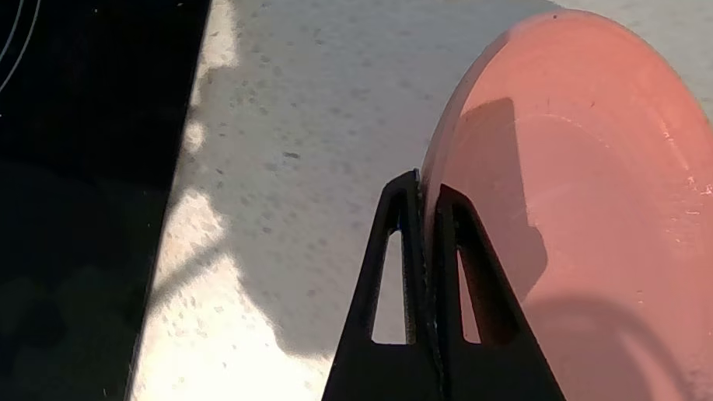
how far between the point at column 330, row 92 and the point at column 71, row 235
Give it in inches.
4.7
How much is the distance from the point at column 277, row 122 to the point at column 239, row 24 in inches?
1.7
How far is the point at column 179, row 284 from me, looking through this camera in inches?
8.3
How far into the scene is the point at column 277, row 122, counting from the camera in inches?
8.5
